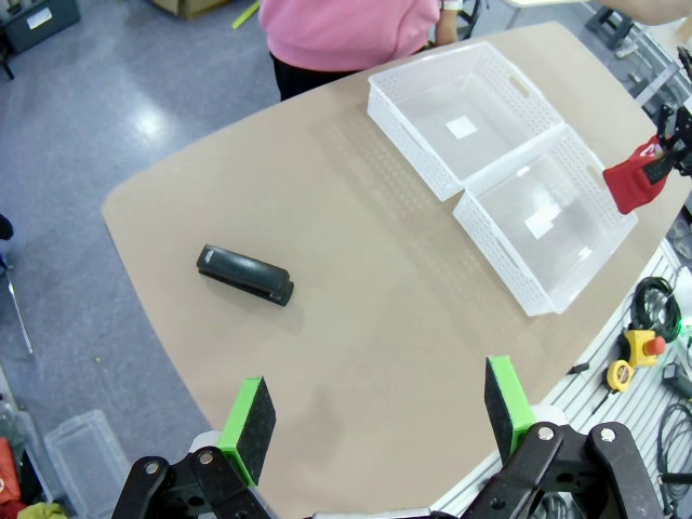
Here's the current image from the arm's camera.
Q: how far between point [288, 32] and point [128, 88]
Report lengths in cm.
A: about 143.2 cm
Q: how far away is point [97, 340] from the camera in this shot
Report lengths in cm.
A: about 123.5 cm
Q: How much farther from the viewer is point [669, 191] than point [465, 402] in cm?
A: about 22.5 cm
